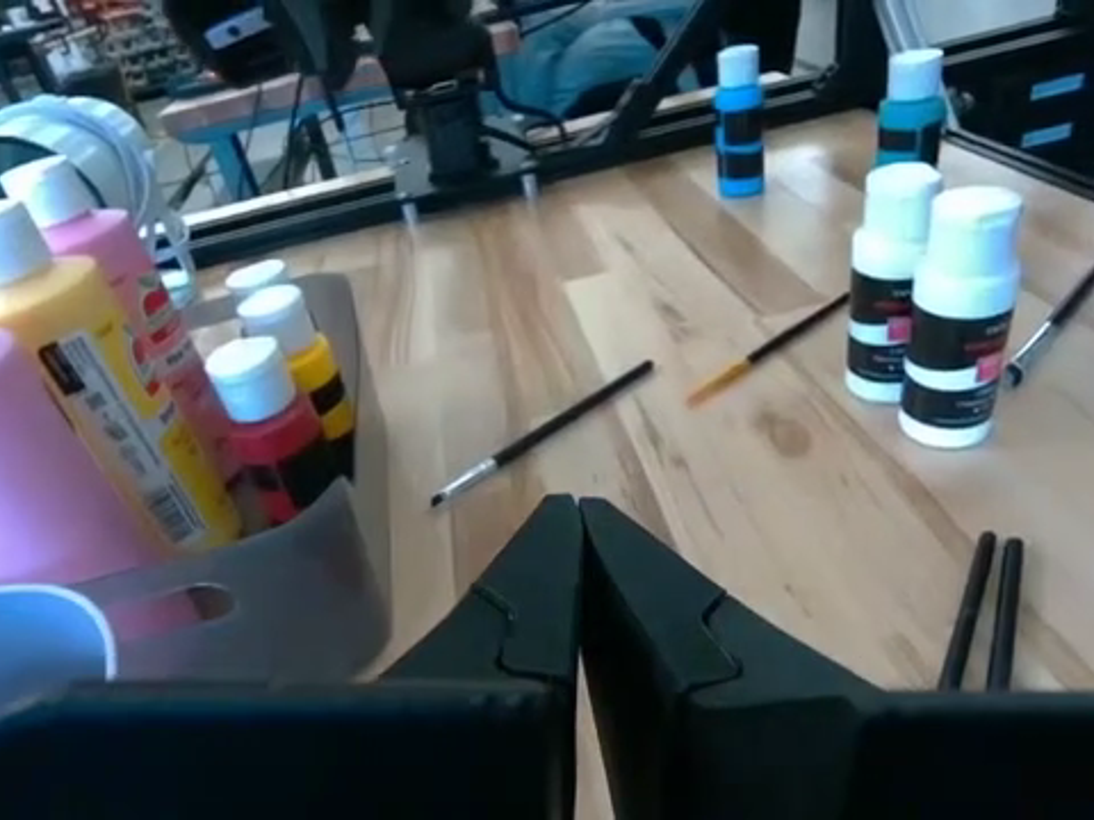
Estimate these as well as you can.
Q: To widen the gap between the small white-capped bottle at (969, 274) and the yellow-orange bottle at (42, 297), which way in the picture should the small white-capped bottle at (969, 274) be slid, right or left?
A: right
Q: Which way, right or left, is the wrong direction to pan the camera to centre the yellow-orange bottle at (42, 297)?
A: right
